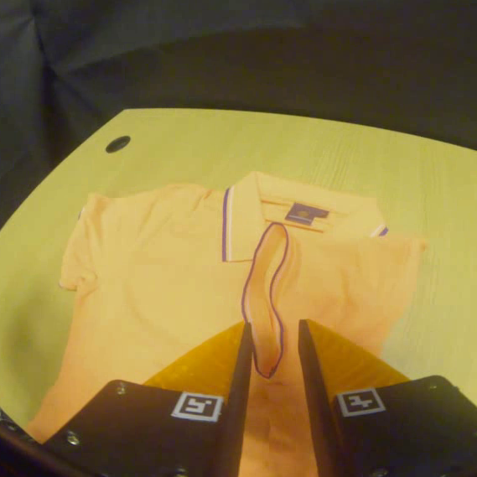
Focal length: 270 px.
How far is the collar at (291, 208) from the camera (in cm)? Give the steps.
Actual size ≈ 14.5 cm
Edge pixels: (222, 221), (358, 196)
Size in pixels = √((358 − 222)² + (221 − 196)²) = 138 px
Distance = focal length × actual size ÷ size in pixels = 270 × 14.5 ÷ 138 = 28.4 cm
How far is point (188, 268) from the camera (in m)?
0.24
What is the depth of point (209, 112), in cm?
47.7
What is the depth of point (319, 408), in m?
0.07
